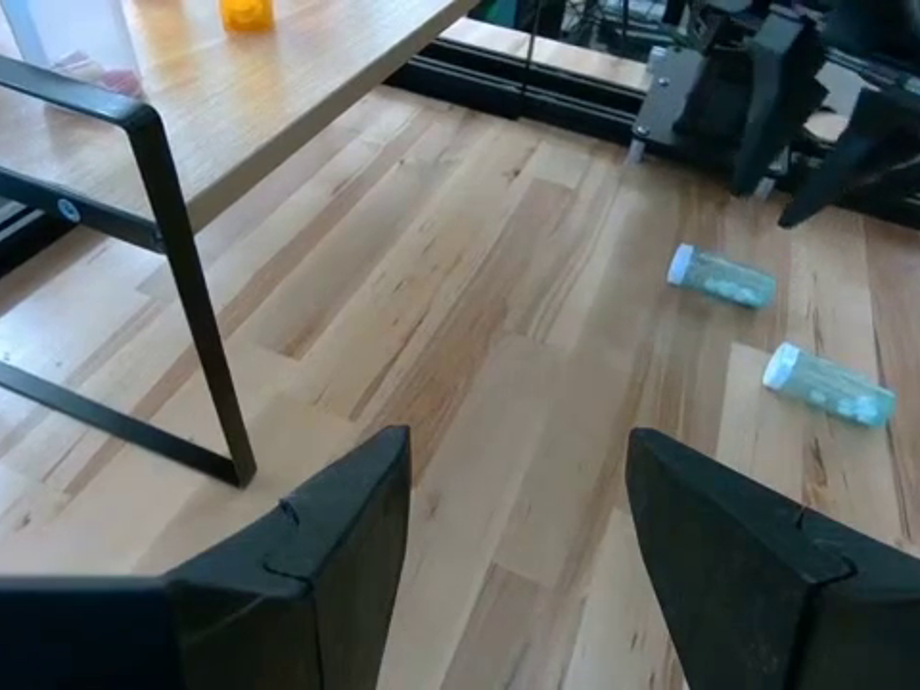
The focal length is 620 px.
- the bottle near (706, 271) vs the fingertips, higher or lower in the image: higher
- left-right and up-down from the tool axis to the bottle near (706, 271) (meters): 0.139 to the right / 0.033 down
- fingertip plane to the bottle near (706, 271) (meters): 0.299
